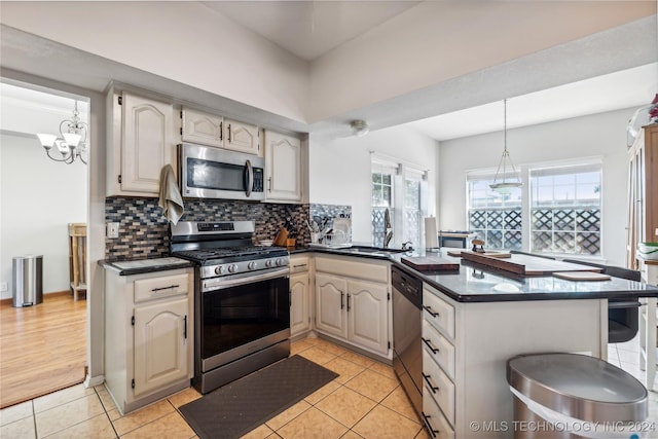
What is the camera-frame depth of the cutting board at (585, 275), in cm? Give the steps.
Opposite edges: (554, 276), (610, 276)
Physical span parallel to the image plane ≈ 27.5 cm
Apparent span = 610 − 554 = 56 px
Focal length ≈ 290 px
Distance from the camera = focal length × physical span ÷ apparent span = 290 × 27.5 ÷ 56 = 142.4 cm
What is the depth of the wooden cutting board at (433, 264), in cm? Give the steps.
Opposite edges: (401, 263), (459, 263)
Physical span parallel to the image plane ≈ 34.6 cm
Apparent span = 459 − 401 = 58 px
Distance from the camera = focal length × physical span ÷ apparent span = 290 × 34.6 ÷ 58 = 173.0 cm
